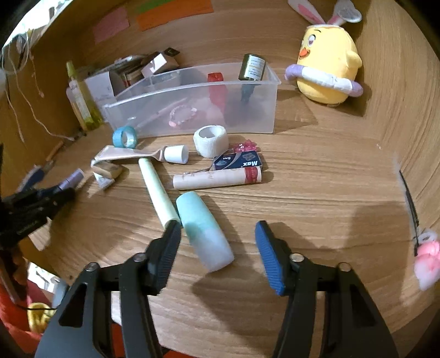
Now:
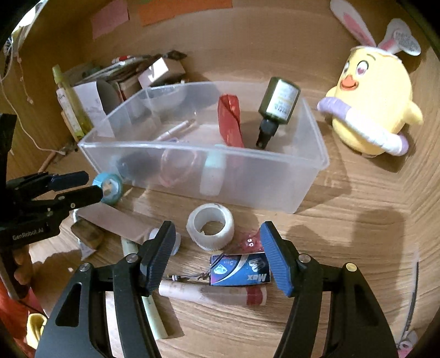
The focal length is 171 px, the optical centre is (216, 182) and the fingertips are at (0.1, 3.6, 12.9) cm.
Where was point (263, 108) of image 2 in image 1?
[241, 76]
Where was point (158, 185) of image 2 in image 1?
[168, 127]
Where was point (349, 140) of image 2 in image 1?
[311, 92]
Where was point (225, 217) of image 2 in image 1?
[221, 129]
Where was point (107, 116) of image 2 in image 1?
[118, 95]
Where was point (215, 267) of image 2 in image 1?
[217, 161]
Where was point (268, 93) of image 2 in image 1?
[243, 65]
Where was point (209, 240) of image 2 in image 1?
[211, 140]
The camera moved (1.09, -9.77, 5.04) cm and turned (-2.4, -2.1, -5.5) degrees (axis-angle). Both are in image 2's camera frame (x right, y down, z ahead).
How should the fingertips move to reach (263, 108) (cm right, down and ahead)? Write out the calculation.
Match in image 1: (241, 76)
Lens distortion: too large to triangulate
Depth ~ 18.8 cm
Right of the camera ~ 5.6 cm
Down from the camera ~ -9.1 cm
From the fingertips = (right, down, depth) - fingertips = (5.6, -9.1, 18.8) - (0.1, 3.6, 12.9) = (5.5, -12.7, 5.9) cm
If I closed now, would that point be between the fingertips? no
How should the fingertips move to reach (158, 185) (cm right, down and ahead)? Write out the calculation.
Match in image 1: (168, 127)
Lens distortion: small
Corrected for the turn = (168, 127) rotated by (2.4, 2.1, 5.5) degrees = (180, 115)
Disparity in y = 115 - 185 = -70 px
Pixels from centre = 115 - 182 = -67 px
Depth = (focal length * move down - pixels from centre * move ahead) / disparity = (171 * (-9.77) - (-67) * 5.04) / (-70) = (-1670.67 - (-337.68)) / (-70) = -1332.99 / (-70) = 19.0 cm
Right of the camera ~ -6.7 cm
Down from the camera ~ 0.3 cm
From the fingertips = (right, down, depth) - fingertips = (-6.7, 0.3, 19.0) - (0.1, 3.6, 12.9) = (-6.8, -3.3, 6.1) cm
If I closed now, would that point be between the fingertips? no
